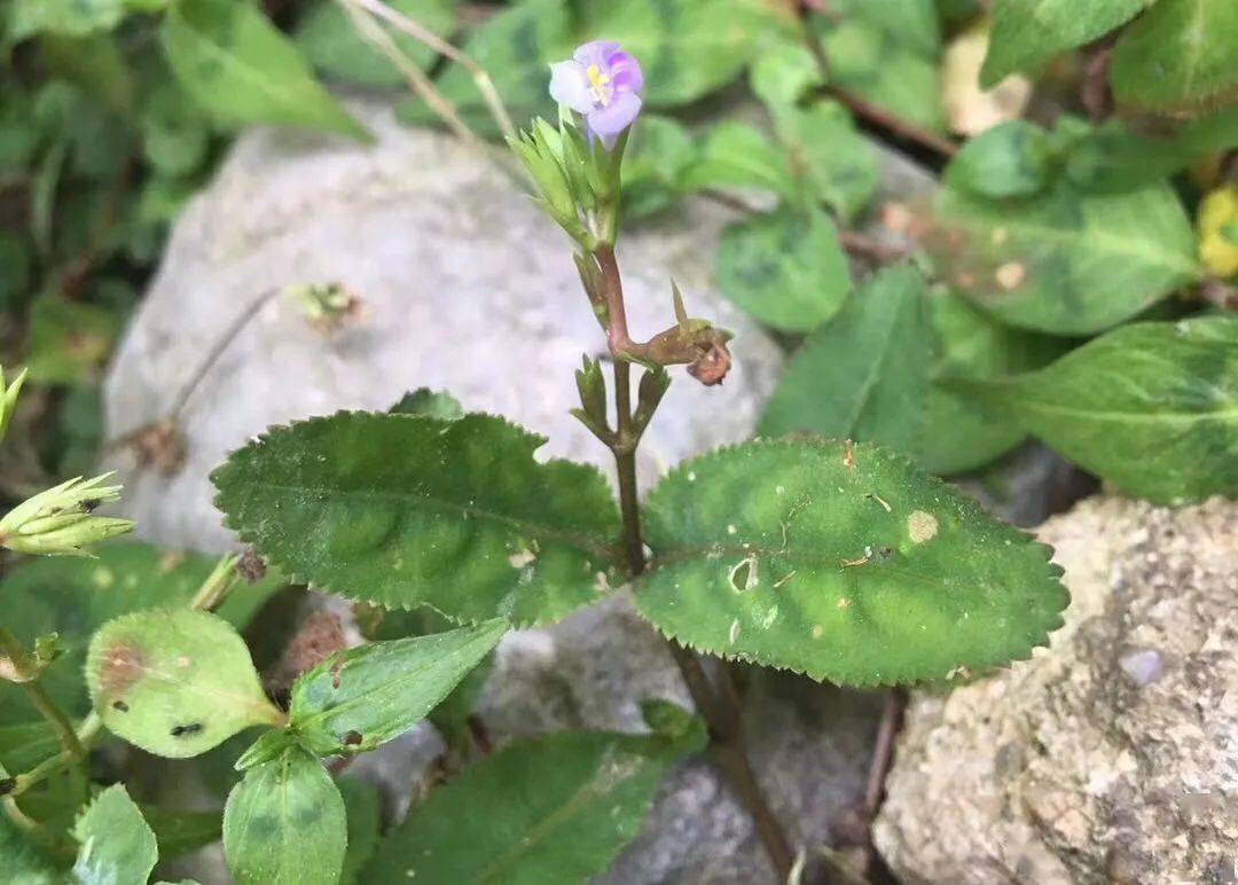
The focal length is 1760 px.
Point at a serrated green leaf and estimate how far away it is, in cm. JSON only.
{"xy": [840, 565], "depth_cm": 18.4}
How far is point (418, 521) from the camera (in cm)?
18.7
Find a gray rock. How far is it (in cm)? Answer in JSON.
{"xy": [414, 322], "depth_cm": 23.8}
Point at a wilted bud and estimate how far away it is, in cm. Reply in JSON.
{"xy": [326, 304], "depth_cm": 23.5}
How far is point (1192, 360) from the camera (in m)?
0.201
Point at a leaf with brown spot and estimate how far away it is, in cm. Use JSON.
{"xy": [174, 681], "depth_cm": 18.6}
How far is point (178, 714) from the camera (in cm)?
18.5
